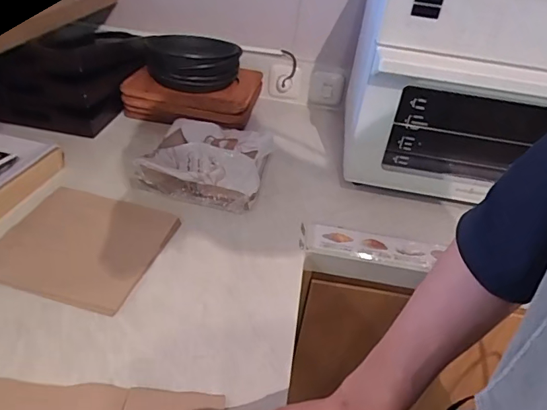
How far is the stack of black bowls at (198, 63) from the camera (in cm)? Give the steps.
Endpoints: (146, 61), (239, 67)
Physical span ≈ 20.6 cm
Apparent span = √((239 - 146)² + (67 - 61)²) = 93 px
Focal length ≈ 450 px
Depth = focal length · physical span / apparent span = 450 · 20.6 / 93 = 99.7 cm
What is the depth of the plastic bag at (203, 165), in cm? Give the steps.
Endpoints: (135, 160), (260, 187)
Physical span ≈ 23.1 cm
Apparent span = √((260 - 135)² + (187 - 160)²) = 128 px
Depth = focal length · physical span / apparent span = 450 · 23.1 / 128 = 81.2 cm
